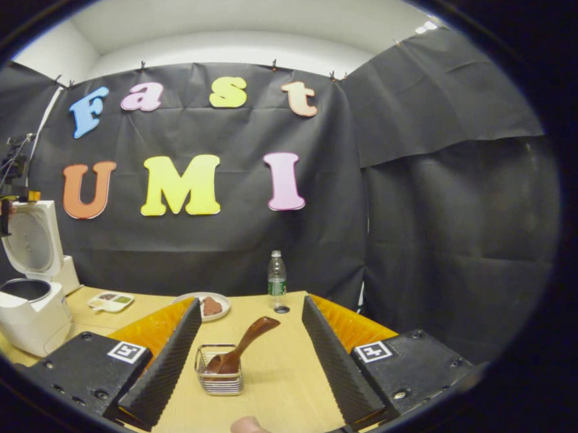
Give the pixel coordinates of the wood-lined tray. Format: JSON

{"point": null}

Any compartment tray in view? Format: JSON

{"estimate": true}

